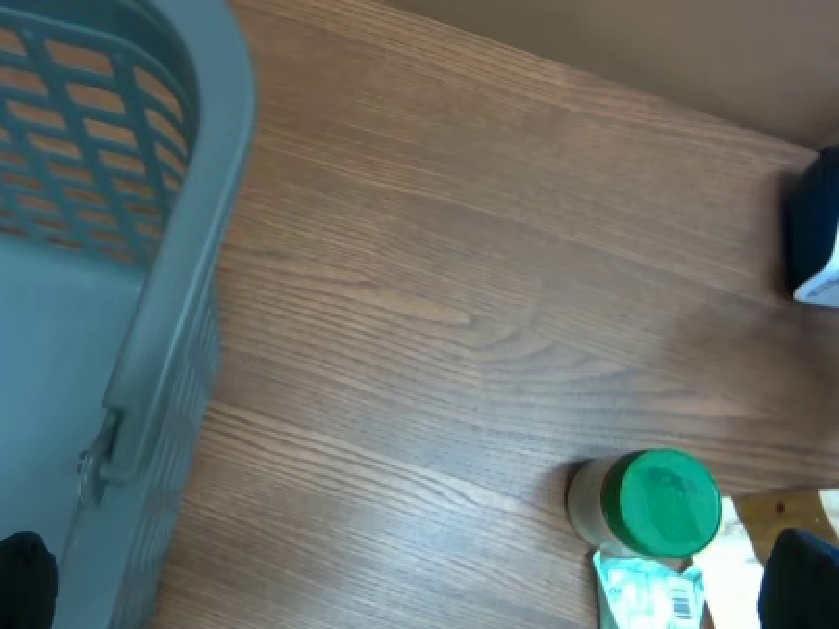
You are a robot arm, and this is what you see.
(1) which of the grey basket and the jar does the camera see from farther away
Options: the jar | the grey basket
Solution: the jar
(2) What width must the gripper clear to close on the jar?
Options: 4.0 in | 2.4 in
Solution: 2.4 in
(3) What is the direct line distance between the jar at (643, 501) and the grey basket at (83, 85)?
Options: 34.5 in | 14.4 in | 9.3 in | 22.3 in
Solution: 14.4 in
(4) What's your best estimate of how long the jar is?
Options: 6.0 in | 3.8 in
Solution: 3.8 in
